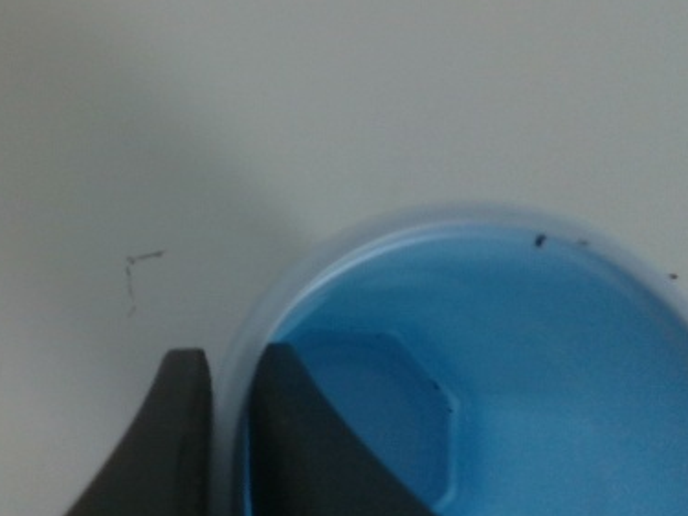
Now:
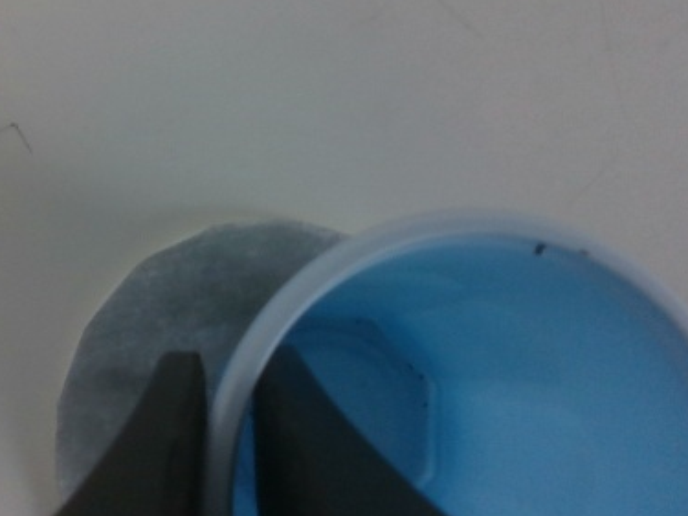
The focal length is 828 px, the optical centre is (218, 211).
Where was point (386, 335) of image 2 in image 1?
moved
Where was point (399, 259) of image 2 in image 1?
moved
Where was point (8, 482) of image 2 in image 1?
out of view
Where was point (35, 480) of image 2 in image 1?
out of view
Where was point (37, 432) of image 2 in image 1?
out of view
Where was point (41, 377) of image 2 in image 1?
out of view
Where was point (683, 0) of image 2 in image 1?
out of view
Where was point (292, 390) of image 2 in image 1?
on the gripper
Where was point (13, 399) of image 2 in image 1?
out of view
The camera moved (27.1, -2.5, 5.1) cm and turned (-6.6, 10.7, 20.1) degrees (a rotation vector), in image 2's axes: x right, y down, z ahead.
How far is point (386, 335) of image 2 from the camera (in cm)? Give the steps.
Match in image 1: it moved, so can't triangulate
Estimated depth ~ 16.9 cm
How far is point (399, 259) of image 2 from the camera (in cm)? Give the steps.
Match in image 1: it moved, so can't triangulate
Estimated depth ~ 14.5 cm
